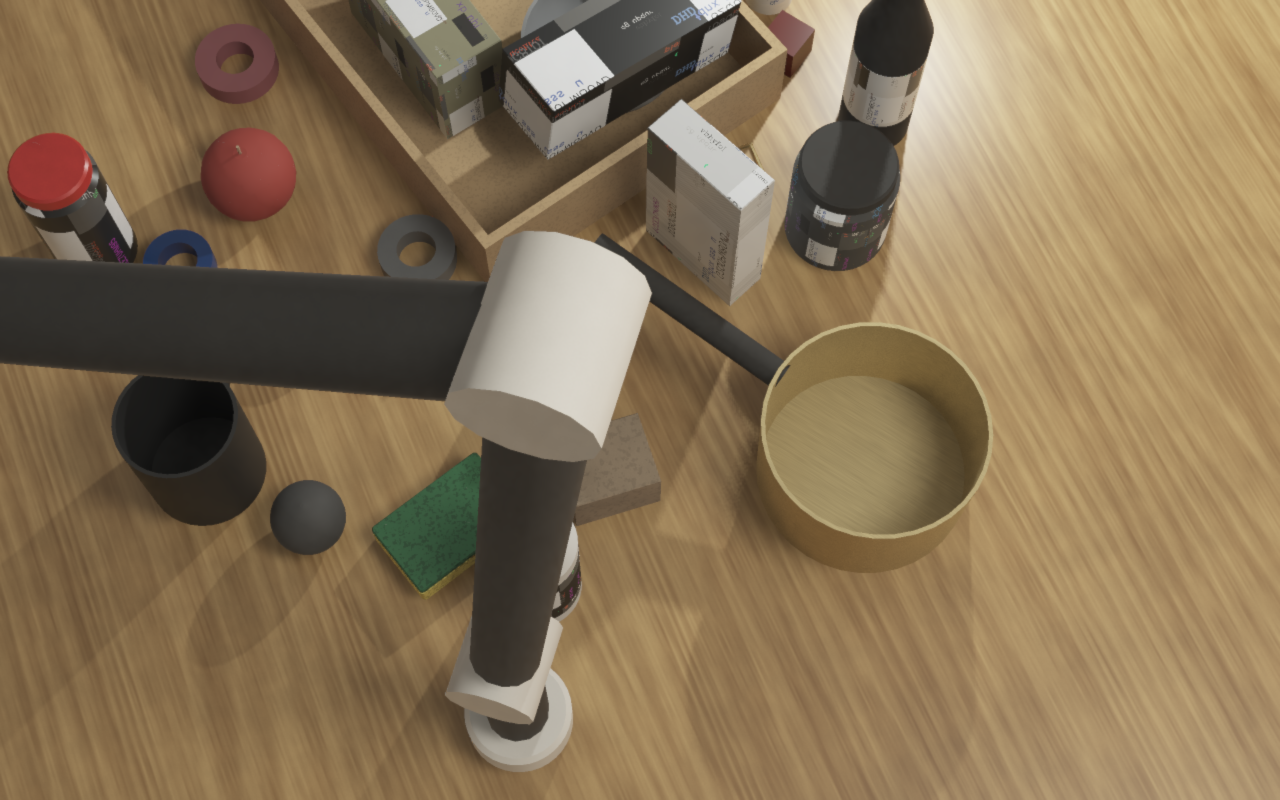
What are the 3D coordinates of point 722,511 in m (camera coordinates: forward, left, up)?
(1.406, -0.064, -0.086)

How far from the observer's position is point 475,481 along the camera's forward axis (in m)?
1.387

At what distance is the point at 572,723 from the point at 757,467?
0.242 metres

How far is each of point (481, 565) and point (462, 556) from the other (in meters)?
0.459

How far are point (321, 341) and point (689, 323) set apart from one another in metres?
0.689

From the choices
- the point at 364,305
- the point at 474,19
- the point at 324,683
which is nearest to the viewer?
the point at 364,305

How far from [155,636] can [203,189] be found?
361 mm

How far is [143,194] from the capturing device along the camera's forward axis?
1508 millimetres

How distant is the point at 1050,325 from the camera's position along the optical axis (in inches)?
57.72

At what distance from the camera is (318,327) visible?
683 millimetres

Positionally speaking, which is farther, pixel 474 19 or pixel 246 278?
pixel 474 19

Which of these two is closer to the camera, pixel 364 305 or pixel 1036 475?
pixel 364 305

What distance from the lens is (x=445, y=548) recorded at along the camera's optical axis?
1367mm

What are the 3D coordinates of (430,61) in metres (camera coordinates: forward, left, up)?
(1.441, 0.166, 0.268)

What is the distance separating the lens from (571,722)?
4.341ft

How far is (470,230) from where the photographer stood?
1.412 metres

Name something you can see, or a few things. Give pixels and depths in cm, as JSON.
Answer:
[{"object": "sponge", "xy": [435, 529], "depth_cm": 137.3}]

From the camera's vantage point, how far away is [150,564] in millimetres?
1389
